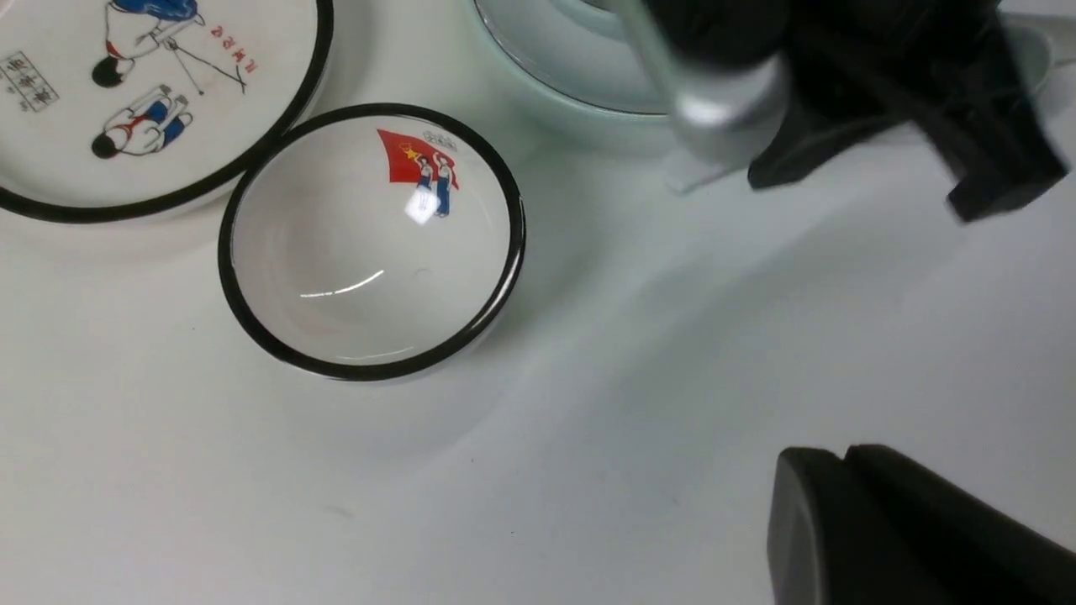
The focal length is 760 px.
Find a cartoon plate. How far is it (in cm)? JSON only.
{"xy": [375, 229], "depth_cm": 32.9}
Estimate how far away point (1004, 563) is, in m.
0.086
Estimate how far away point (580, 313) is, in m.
0.333
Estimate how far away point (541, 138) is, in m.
0.363
